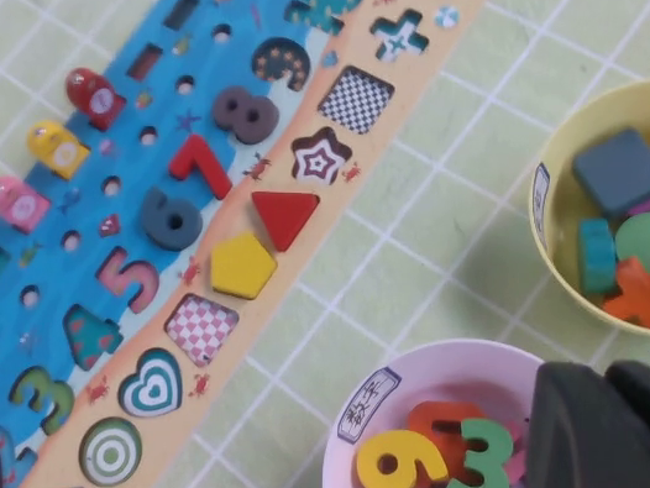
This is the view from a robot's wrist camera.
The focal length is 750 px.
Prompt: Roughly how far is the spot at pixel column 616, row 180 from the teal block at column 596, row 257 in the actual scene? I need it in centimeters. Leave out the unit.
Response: 3.8

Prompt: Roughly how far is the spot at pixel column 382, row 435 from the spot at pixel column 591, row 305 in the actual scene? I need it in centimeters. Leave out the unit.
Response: 10.6

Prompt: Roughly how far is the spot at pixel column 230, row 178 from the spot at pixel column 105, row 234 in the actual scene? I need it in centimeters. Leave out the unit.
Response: 7.9

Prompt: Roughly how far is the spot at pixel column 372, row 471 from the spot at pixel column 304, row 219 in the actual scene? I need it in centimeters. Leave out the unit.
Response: 13.9

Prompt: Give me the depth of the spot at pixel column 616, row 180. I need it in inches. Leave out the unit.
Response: 13.7

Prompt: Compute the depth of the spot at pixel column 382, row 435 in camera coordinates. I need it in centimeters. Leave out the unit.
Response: 33.6

